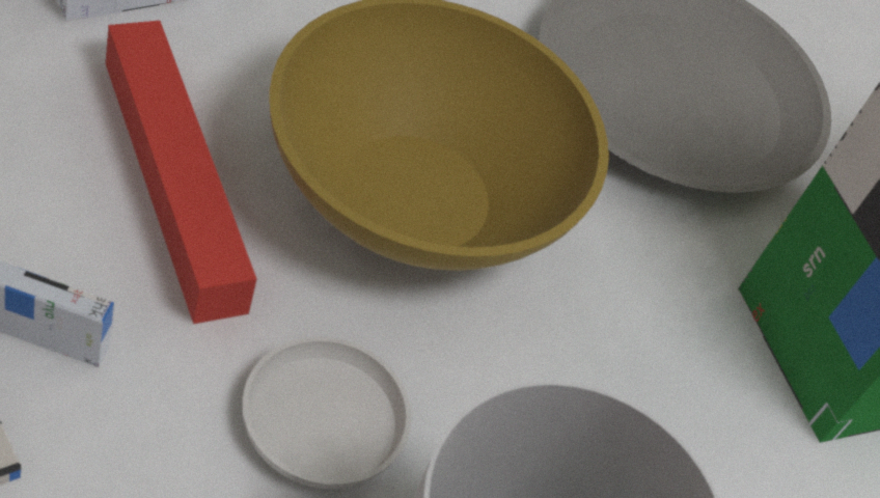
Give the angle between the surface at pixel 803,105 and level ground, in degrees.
Roughly 36°.
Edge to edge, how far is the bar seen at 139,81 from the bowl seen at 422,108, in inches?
Roughly 1.0 inches.
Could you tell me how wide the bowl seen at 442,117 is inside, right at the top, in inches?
Roughly 5.3 inches.
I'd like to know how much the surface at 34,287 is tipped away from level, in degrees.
Roughly 0°.
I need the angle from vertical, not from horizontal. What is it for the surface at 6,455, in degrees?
Roughly 90°.
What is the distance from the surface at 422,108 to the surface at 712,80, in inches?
Roughly 6.4 inches.
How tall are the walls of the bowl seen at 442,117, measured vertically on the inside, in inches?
Roughly 1.9 inches.
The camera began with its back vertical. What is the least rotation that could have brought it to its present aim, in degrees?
Roughly 49°.
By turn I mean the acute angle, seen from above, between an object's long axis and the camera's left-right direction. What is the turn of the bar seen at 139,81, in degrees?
Roughly 68°.
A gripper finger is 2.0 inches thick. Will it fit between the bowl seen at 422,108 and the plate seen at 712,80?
No.
